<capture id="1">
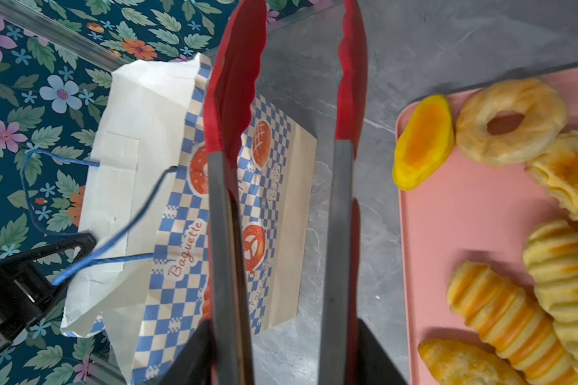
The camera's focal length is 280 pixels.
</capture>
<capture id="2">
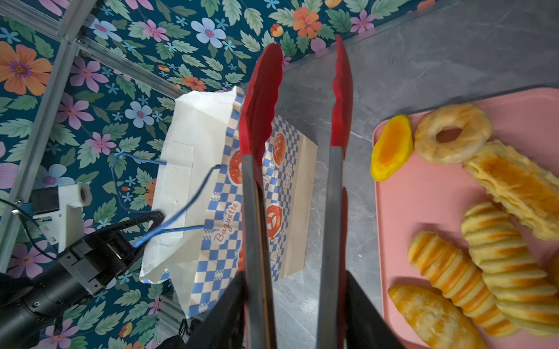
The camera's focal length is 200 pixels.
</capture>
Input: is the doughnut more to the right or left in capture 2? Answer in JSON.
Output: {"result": "right"}
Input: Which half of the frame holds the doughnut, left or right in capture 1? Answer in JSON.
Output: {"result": "right"}
